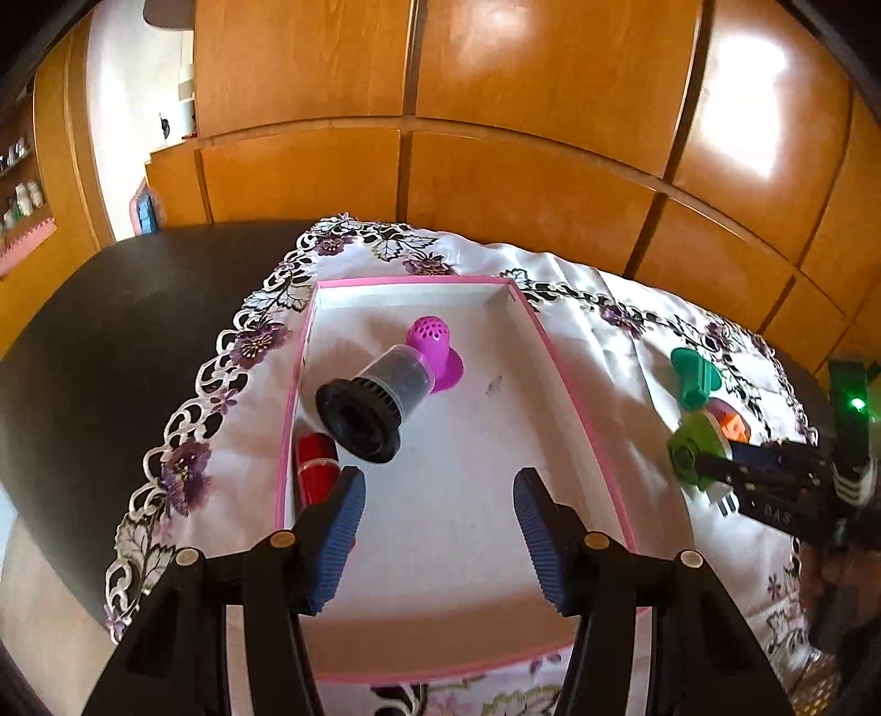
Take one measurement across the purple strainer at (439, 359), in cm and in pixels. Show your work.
Actual size ≈ 5.8 cm
Opposite edges: (418, 318), (453, 386)
Size in pixels = √((453 − 418)² + (386 − 318)²) = 76 px
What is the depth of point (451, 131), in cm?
36.7
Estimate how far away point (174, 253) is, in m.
0.398
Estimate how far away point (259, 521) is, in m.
0.176
